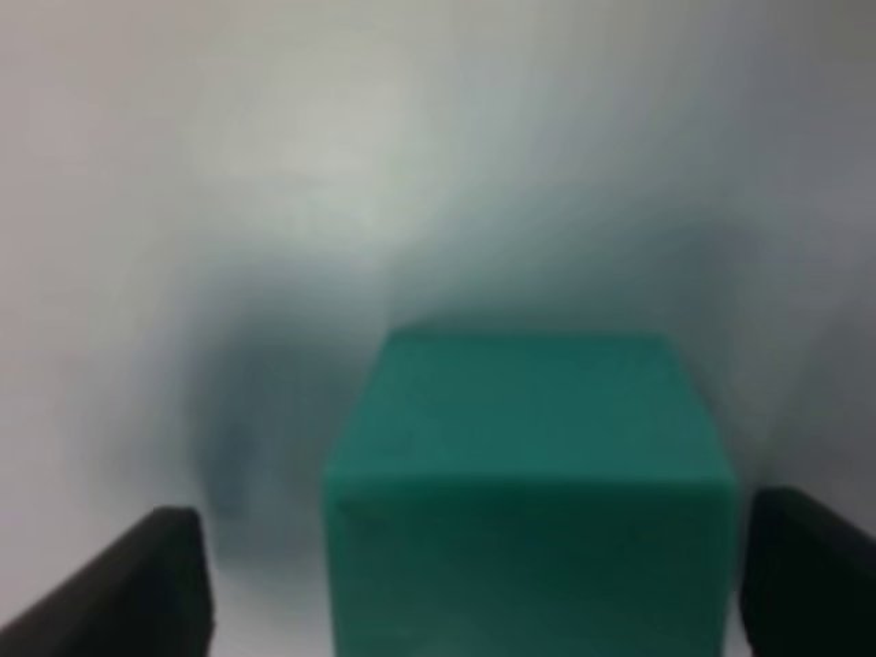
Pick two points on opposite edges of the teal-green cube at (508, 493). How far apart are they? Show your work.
True size: about 4.3 cm
Edges: (323, 493), (735, 493)
Size in pixels = 735 - 323 = 412 px
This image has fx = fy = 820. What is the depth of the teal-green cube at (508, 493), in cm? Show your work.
Depth = focal length * true size / size in pixels = 820 * 4.3 / 412 = 8.6 cm
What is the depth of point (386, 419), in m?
0.097
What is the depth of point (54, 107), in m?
0.118
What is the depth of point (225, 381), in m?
0.128
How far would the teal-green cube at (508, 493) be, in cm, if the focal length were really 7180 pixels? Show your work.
Depth = focal length * true size / size in pixels = 7180 * 4.3 / 412 = 74.9 cm
